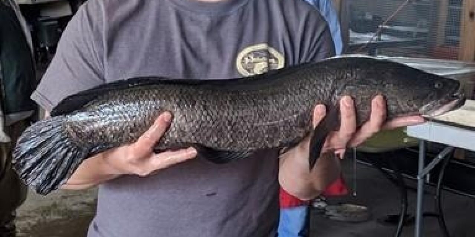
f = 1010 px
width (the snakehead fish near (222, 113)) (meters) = 0.12
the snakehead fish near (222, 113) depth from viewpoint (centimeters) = 150
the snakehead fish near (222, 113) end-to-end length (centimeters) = 66
